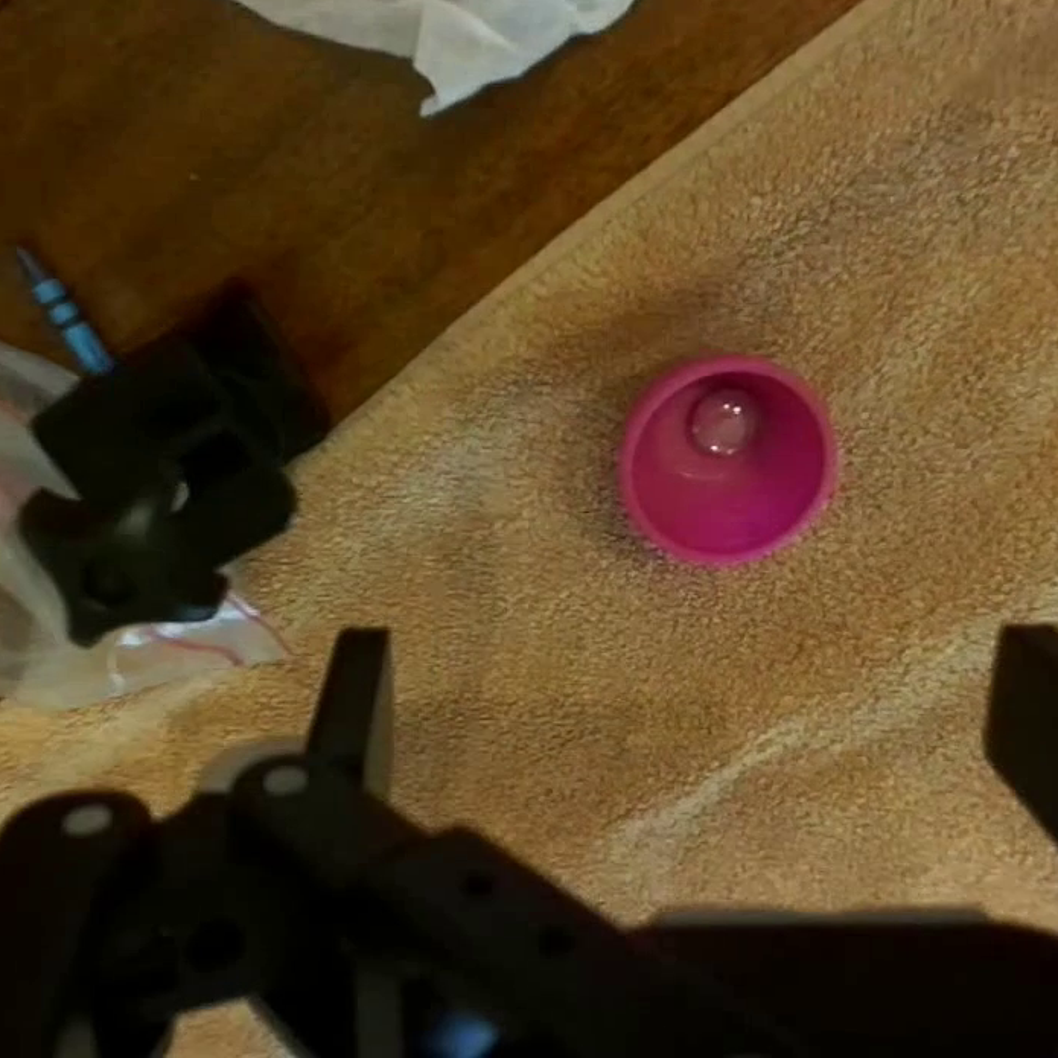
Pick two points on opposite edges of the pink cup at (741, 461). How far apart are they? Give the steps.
Actual span ≈ 6.0 cm
Opposite edges: (620, 461), (836, 461)
Apparent span = 836 − 620 = 216 px
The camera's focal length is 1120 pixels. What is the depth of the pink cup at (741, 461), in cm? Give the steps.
Distance from the camera = focal length × actual span / apparent span = 1120 × 6.0 / 216 = 31.1 cm
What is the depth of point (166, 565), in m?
0.227
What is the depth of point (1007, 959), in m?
0.091
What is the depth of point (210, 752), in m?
0.389
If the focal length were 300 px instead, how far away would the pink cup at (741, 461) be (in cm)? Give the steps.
Distance from the camera = focal length × actual span / apparent span = 300 × 6.0 / 216 = 8.3 cm
